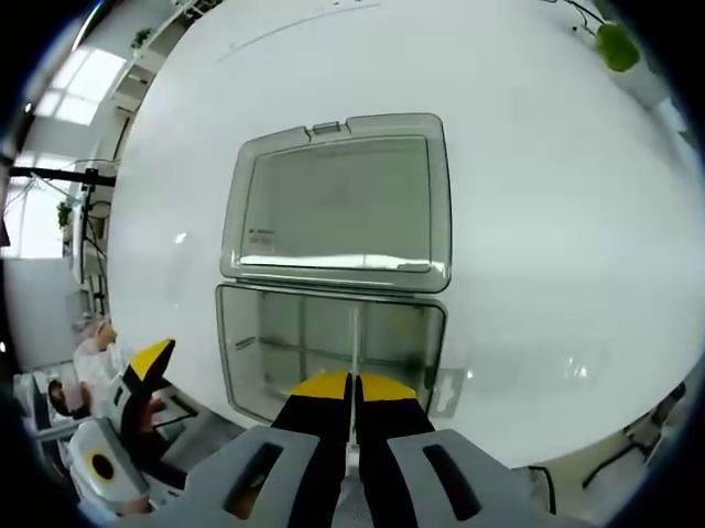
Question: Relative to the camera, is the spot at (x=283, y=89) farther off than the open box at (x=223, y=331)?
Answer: Yes.

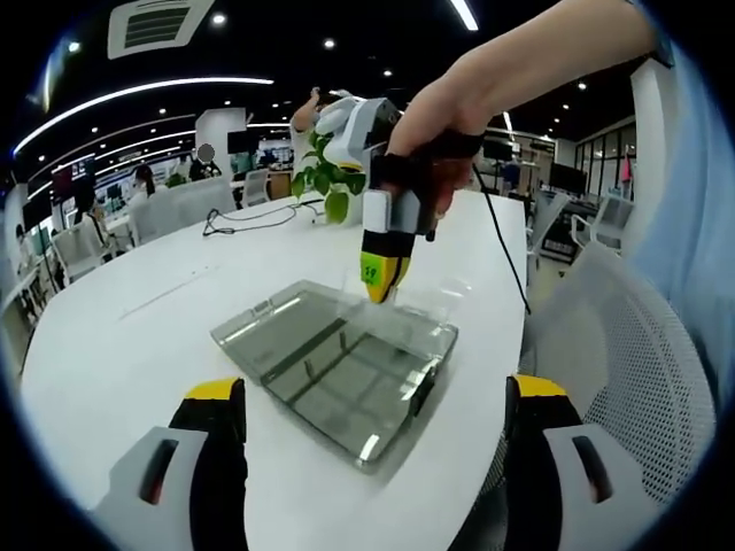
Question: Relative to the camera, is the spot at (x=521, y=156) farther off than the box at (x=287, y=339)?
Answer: Yes.

